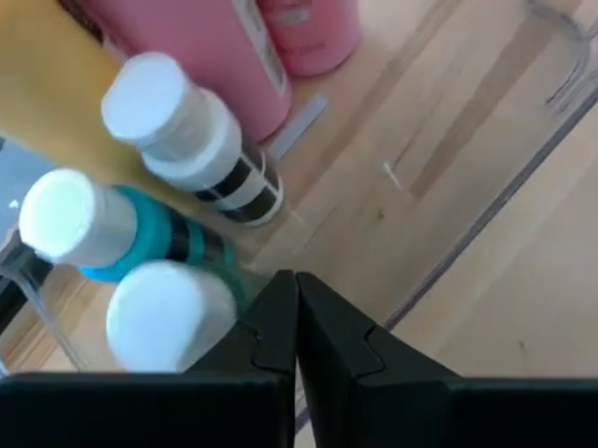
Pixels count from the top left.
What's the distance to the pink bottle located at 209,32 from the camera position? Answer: In camera coordinates, the pink bottle located at 209,32 has a depth of 137mm.
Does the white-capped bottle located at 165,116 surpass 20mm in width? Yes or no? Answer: yes
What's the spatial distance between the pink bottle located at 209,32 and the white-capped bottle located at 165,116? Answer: Straight-line distance, the pink bottle located at 209,32 to the white-capped bottle located at 165,116: 45mm.
